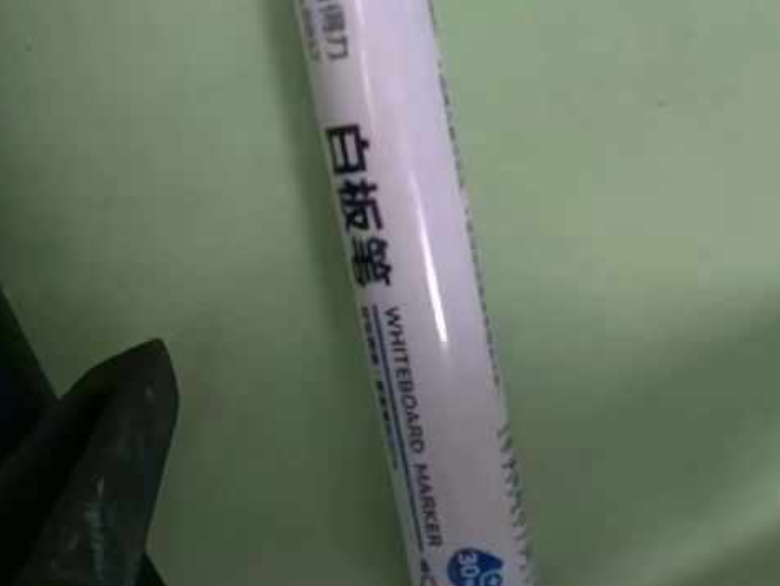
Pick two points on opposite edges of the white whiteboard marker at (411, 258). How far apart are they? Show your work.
Physical span ~ 1.4 cm
Opposite edges: (352, 270), (472, 246)
Span in the image = sqrt((472 - 352)**2 + (270 - 246)**2) = 122 px
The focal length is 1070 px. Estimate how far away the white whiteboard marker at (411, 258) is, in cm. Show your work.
Depth = focal length * physical span / span in the image = 1070 * 1.4 / 122 = 12.3 cm
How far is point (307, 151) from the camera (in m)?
0.134
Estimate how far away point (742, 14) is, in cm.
13.5
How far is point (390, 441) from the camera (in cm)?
13.1
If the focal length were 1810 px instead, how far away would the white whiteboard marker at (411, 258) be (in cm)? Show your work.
Depth = focal length * physical span / span in the image = 1810 * 1.4 / 122 = 20.8 cm
